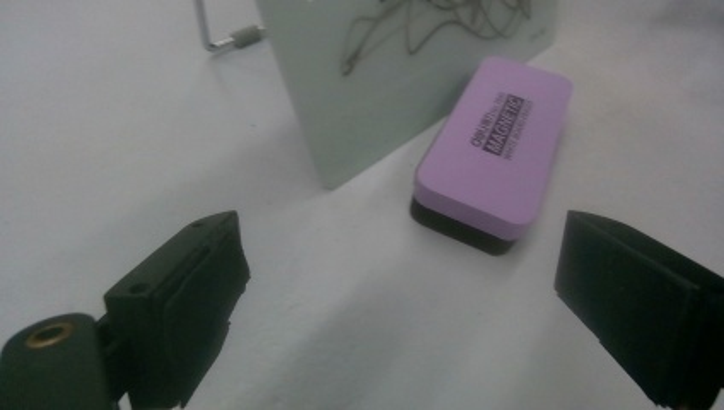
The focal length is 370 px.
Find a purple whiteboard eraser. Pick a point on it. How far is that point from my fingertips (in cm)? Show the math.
Where the fingertips would meet: pixel (393, 229), depth ≈ 11.4 cm
Purple whiteboard eraser: pixel (484, 169), depth ≈ 16.0 cm
Ahead = object depth - fingertip depth = 16.0 - 11.4 = 4.6 cm
Right of the fingertips ≈ 4.3 cm
Down from the fingertips ≈ -2.3 cm
Straight-line distance = √(ahead² + right² + down²) = √(4.6² + 4.3² + (-2.3)²) = 6.7 cm
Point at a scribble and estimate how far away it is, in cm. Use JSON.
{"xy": [415, 19], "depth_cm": 18.0}
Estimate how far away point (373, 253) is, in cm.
16.5
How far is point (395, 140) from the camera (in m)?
0.20
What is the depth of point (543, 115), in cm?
18.2
